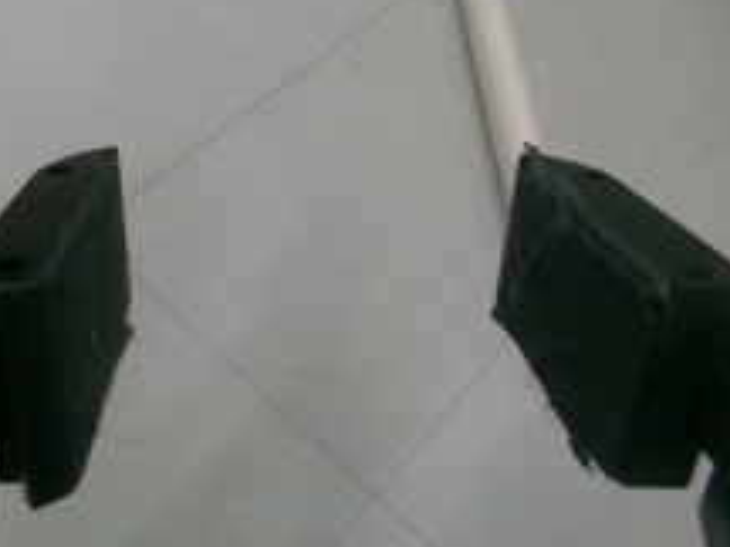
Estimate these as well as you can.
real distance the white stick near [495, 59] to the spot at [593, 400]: 0.145 m.
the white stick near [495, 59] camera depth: 0.216 m.
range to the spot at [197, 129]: 0.193 m.
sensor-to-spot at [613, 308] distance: 0.089 m.
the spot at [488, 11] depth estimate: 0.224 m.
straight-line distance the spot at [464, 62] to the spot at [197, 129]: 0.083 m.
